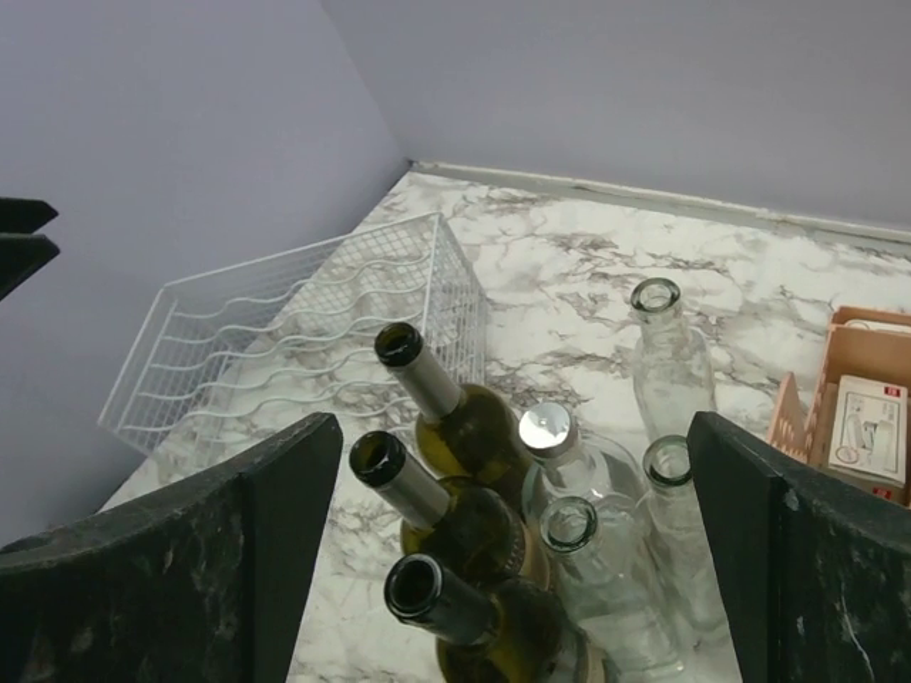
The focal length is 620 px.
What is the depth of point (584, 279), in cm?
76.2
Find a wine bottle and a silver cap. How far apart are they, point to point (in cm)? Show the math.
Wine bottle: at (461, 527), depth ≈ 37.6 cm
Silver cap: at (545, 423), depth ≈ 36.9 cm
Offset in the image plane ≈ 8.2 cm
Depth offset = 37.6 - 36.9 = 0.7 cm
Straight-line distance = √(offset in the image plane² + depth offset²) = √(8.2² + 0.7²) = 8.2 cm
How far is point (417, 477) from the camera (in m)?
0.336
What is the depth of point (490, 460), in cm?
42.8
